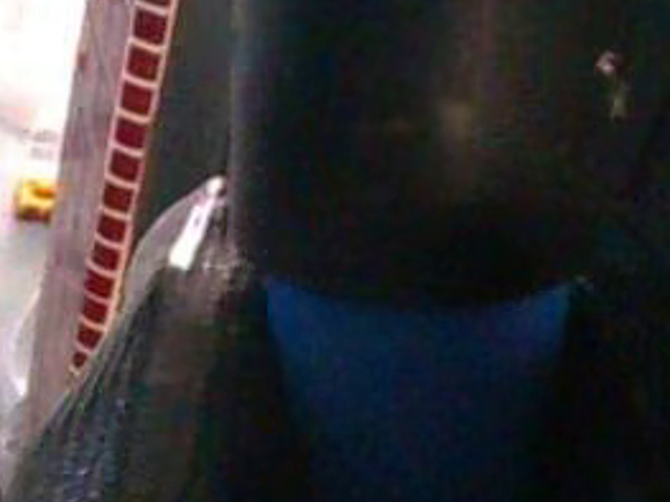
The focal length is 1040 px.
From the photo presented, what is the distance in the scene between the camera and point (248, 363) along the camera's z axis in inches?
2.48

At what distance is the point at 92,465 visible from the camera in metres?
0.060

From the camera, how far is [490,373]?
64mm

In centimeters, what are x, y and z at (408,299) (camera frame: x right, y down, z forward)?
(0.4, 0.3, 6.1)

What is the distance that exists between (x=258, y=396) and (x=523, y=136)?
0.022 meters

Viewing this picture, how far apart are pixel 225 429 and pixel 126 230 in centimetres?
50.3

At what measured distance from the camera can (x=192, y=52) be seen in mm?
490

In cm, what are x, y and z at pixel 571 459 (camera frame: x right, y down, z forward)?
(1.5, 1.3, 6.7)

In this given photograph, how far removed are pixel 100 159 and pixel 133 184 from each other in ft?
0.122

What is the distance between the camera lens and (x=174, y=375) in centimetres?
6.1

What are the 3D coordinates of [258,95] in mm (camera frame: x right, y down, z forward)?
(-4, -9, 61)

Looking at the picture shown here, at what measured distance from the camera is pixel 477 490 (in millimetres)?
67

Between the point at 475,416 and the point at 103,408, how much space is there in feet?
0.073

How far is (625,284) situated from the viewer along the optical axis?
7.0 cm

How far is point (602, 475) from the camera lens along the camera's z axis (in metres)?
0.062

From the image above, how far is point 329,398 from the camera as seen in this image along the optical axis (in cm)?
6.5
